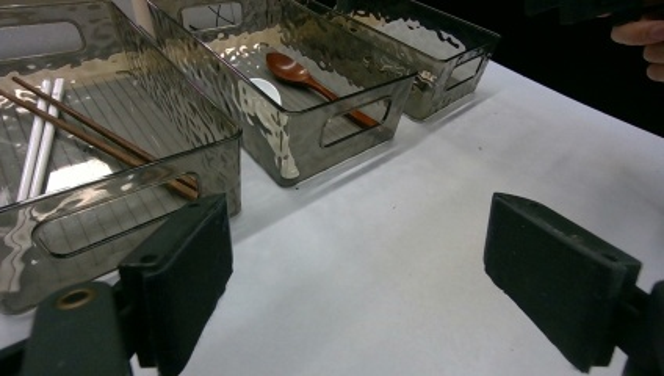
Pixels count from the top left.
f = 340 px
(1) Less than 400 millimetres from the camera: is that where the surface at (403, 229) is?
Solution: yes
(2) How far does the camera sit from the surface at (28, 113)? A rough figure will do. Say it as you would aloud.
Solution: three hundred eight millimetres
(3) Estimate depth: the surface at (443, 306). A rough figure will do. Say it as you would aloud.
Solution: two hundred thirty-six millimetres
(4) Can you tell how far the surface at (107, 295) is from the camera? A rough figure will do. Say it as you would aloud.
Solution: sixty-two millimetres
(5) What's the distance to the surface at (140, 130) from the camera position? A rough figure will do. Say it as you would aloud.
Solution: three hundred fourteen millimetres
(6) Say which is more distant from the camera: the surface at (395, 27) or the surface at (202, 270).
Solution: the surface at (395, 27)
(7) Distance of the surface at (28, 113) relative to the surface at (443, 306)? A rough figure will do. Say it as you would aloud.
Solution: three hundred ninety-two millimetres
